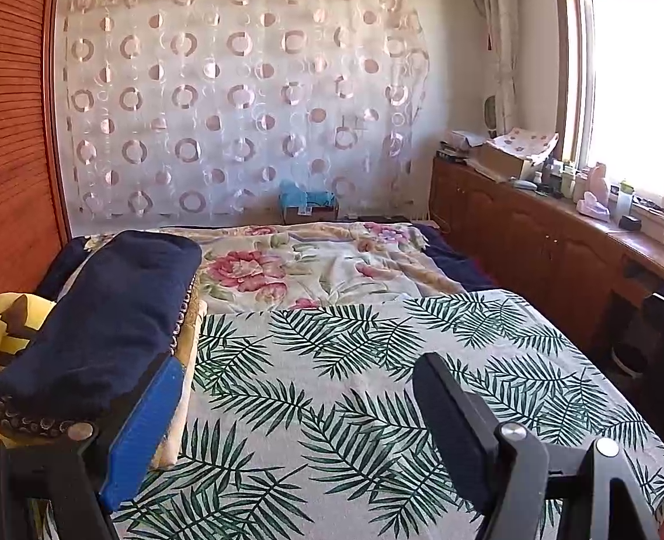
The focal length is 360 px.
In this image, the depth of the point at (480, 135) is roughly 2.024 m.
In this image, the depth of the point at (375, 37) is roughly 1.809 m.
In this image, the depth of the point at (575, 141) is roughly 1.604 m.
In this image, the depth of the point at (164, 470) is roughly 0.259 m.
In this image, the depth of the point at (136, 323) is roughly 0.312 m.
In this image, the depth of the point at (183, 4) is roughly 1.463 m.
